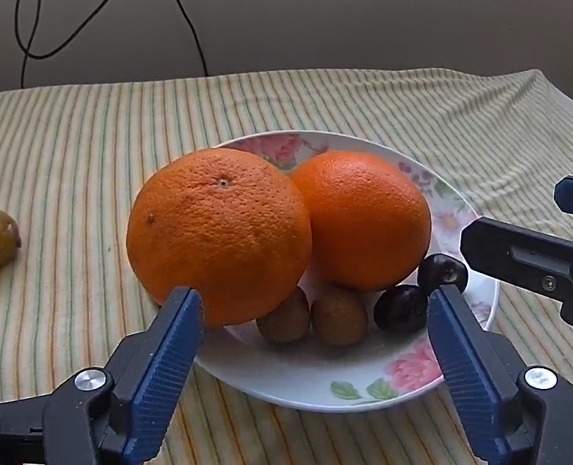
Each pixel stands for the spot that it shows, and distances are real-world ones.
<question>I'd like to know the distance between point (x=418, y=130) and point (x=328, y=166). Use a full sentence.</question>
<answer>The direct distance between point (x=418, y=130) and point (x=328, y=166) works out to 185 mm.</answer>
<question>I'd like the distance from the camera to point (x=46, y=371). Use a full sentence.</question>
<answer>Point (x=46, y=371) appears at a camera distance of 174 mm.</answer>
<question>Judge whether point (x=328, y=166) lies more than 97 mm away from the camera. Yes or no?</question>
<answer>yes</answer>
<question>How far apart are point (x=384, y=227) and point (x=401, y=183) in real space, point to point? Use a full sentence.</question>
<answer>A straight line from point (x=384, y=227) to point (x=401, y=183) would be 23 mm long.</answer>
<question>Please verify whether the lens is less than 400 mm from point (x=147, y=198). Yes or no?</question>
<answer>yes</answer>
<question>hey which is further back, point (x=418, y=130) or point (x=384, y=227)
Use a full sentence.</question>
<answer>Between point (x=418, y=130) and point (x=384, y=227), the more distant from the lens is point (x=418, y=130).</answer>
